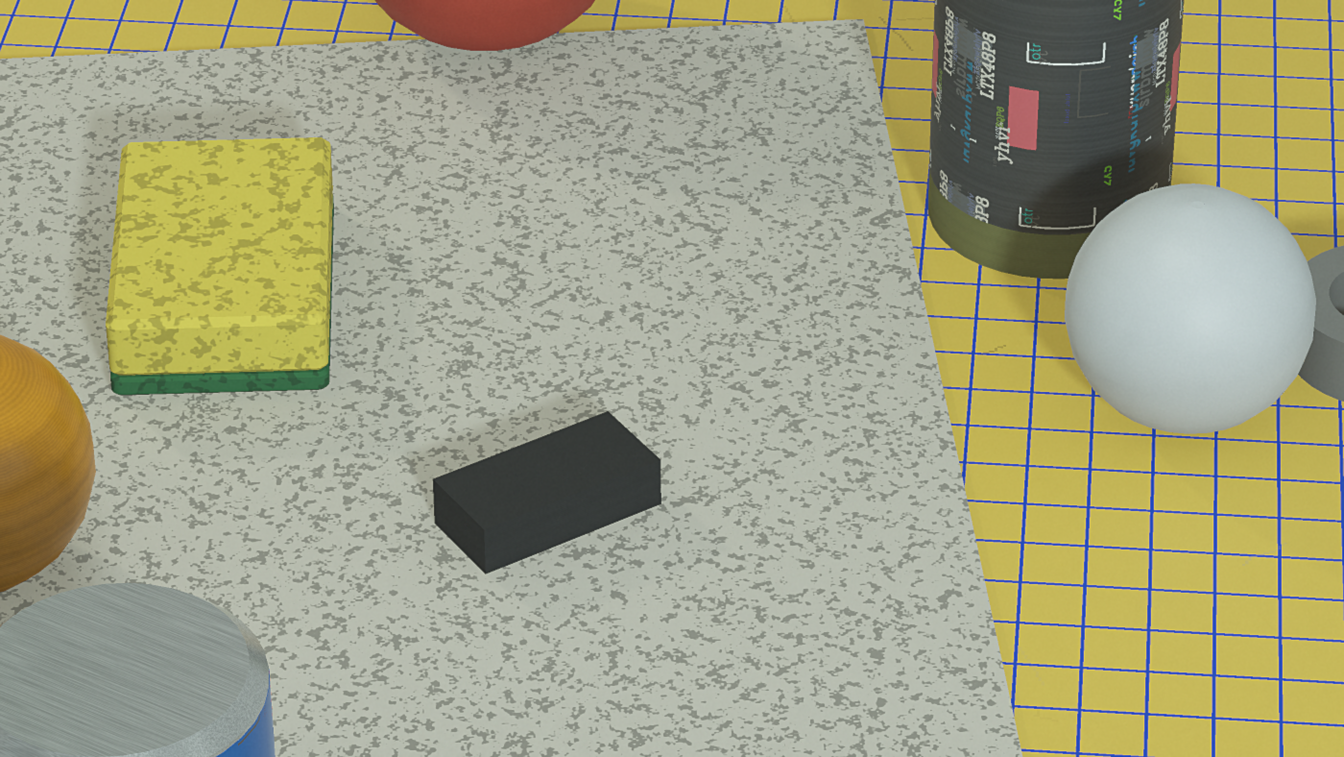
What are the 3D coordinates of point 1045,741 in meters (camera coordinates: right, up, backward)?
(0.093, -0.090, -1.190)

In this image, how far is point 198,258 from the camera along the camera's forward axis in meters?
1.315

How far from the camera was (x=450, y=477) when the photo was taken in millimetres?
1251

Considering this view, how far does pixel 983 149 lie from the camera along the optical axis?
133.5 cm

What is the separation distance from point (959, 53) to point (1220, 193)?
95 millimetres

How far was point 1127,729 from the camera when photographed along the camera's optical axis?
1.194 metres

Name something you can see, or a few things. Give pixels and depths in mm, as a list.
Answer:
- block (546, 492): 1245 mm

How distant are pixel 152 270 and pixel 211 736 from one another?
12.89 inches

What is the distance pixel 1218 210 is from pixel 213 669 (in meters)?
0.358

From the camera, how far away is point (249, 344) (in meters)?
1.296

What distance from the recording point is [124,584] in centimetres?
104.2

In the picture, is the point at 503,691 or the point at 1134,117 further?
the point at 1134,117

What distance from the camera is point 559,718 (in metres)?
1.195

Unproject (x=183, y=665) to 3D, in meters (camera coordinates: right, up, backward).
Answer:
(-0.104, -0.061, -1.020)

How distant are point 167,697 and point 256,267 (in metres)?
0.316

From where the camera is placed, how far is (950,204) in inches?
53.42

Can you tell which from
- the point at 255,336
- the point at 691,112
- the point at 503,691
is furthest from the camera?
the point at 691,112

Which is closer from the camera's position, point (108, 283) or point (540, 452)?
point (540, 452)
